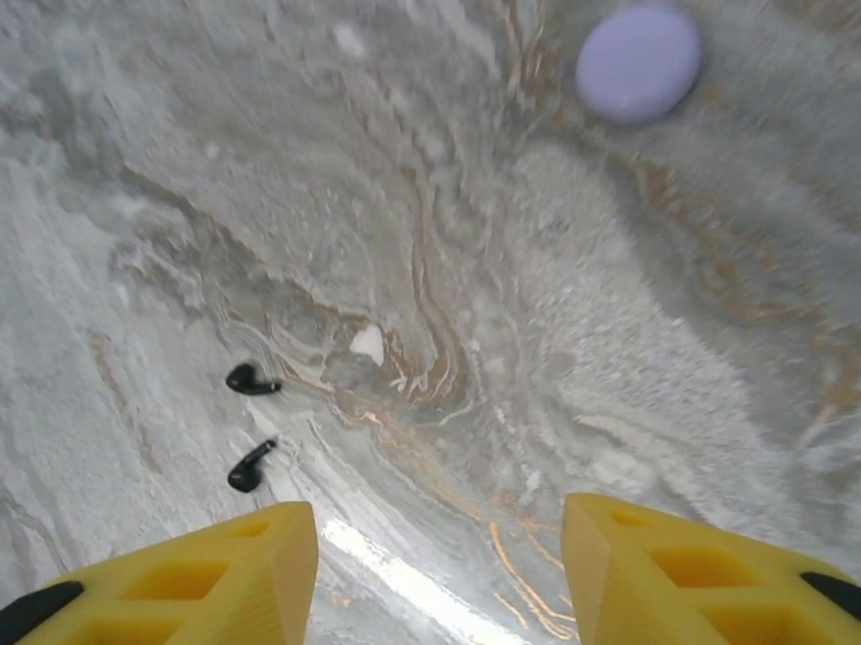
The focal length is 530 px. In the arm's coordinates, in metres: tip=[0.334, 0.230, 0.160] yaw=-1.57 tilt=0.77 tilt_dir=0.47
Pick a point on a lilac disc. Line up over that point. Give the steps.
Lilac disc: at (641, 57)
Spot straight below the gripper: (574, 469)
Error right in the picture ≈ 0.043 m
Error up in the picture ≈ 0.167 m
Picture right, in the arm's axes = (cos(yaw), sin(yaw)) = (cos(-1.57), sin(-1.57)) = (0.001, -1.000)
Picture up, in the arm's axes = (-sin(yaw), cos(yaw)) = (1.000, 0.001)
Move = error right · picture right + error up · picture up = 0.043 · (0.001, -1.000) + 0.167 · (1.000, 0.001) = (0.167, -0.043) m
New position = tip + move = (0.334, 0.230) + (0.167, -0.043) = (0.501, 0.187) m
Length of the move = √(0.167² + (-0.043)²) = 0.172 m
Lined up before moving (within 0.02 m)? 0.172 ≥ 0.02, so no
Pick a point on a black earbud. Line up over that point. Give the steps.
Black earbud: at (244, 382)
Spot straight below the gripper: (574, 469)
Error right in the picture ≈ -0.176 m
Error up in the picture ≈ 0.045 m
Picture right, in the arm's axes = (cos(yaw), sin(yaw)) = (cos(-1.57), sin(-1.57)) = (0.001, -1.000)
Picture up, in the arm's axes = (-sin(yaw), cos(yaw)) = (1.000, 0.001)
Move = error right · picture right + error up · picture up = -0.176 · (0.001, -1.000) + 0.045 · (1.000, 0.001) = (0.045, 0.176) m
New position = tip + move = (0.334, 0.230) + (0.045, 0.176) = (0.379, 0.406) m
Length of the move = √(0.045² + 0.176²) = 0.182 m
Lined up before moving (within 0.02 m)? 0.182 ≥ 0.02, so no
